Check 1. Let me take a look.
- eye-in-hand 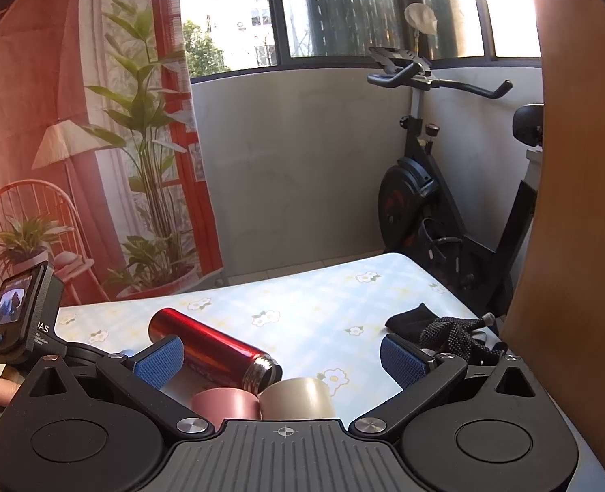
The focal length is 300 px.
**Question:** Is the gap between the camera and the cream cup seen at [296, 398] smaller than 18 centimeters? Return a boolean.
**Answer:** False

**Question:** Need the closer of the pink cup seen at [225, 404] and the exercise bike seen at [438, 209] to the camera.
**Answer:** The pink cup

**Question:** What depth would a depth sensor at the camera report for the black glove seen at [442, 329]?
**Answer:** 34.0 centimeters

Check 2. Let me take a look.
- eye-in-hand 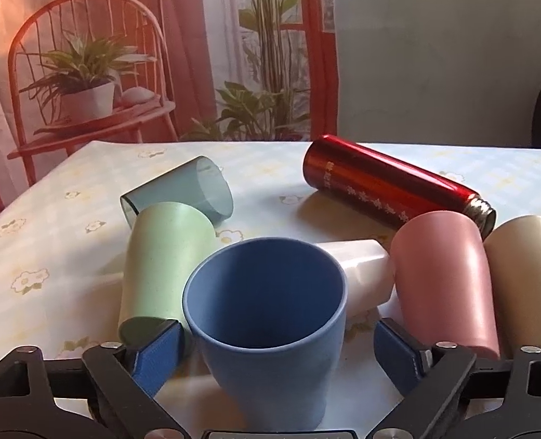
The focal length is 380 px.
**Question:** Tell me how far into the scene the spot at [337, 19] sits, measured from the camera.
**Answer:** 125.5 centimeters

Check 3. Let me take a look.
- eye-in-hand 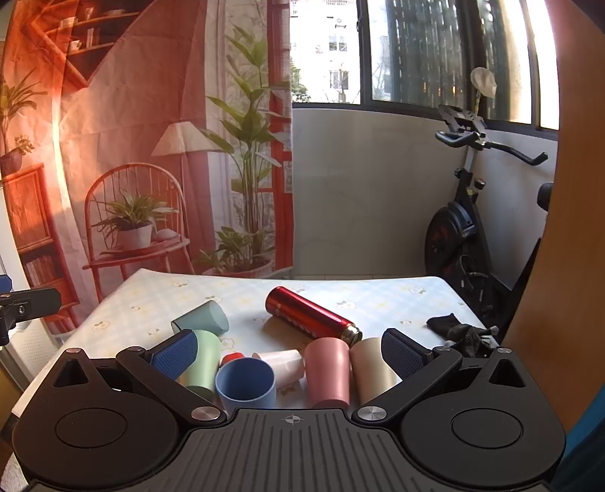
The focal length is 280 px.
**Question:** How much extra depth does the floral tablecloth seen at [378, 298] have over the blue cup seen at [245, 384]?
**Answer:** 29.2 centimeters

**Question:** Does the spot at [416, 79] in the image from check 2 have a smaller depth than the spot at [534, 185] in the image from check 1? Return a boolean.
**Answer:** False

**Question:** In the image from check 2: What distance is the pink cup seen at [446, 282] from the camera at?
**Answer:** 21.9 centimeters

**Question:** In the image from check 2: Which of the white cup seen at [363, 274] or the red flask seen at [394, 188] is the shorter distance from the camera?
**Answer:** The white cup

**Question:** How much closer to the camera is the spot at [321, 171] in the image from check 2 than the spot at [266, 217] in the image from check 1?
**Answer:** 108.5 centimeters

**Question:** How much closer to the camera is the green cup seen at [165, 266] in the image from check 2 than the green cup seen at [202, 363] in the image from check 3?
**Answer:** 13.0 centimeters

